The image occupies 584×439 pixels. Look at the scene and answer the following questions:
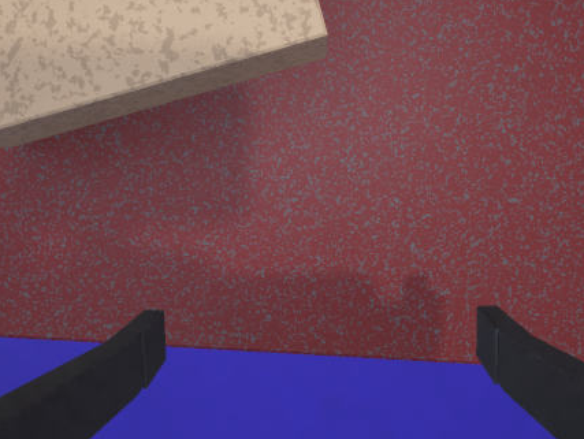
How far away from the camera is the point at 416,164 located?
0.677ft

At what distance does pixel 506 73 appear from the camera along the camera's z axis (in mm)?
198

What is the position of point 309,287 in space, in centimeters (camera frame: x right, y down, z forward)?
(0.7, 2.7, 21.9)

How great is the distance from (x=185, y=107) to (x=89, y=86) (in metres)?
0.06

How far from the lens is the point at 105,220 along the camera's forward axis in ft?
0.71

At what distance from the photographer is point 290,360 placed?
1.10 m

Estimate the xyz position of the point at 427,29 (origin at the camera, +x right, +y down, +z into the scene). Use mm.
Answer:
(50, -71, 196)

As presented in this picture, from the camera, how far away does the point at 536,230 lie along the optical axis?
20.9 cm

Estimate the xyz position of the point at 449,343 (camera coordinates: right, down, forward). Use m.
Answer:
(0.063, 0.050, 0.220)

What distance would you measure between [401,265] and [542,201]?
6.0cm

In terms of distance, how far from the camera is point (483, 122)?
202 millimetres

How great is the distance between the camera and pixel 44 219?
0.718ft

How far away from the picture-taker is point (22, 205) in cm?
21.8

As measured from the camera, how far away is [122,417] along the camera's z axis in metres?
1.14
